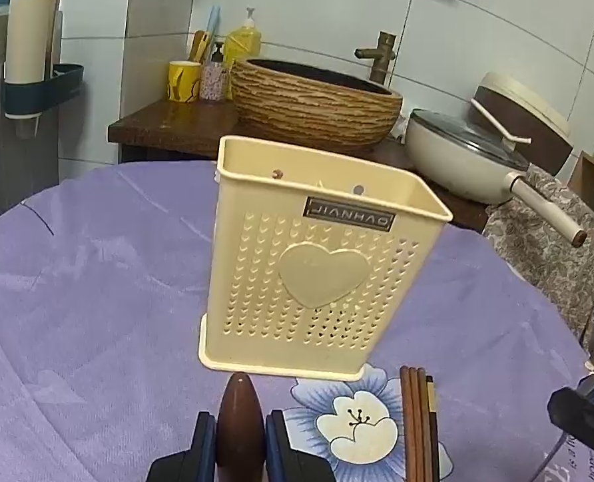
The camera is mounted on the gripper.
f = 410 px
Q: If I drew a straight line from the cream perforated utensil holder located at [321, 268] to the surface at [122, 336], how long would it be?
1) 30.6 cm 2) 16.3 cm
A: 2
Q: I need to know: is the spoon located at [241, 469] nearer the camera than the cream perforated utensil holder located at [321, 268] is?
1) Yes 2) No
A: 1
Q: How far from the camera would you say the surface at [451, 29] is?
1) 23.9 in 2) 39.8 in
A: 2
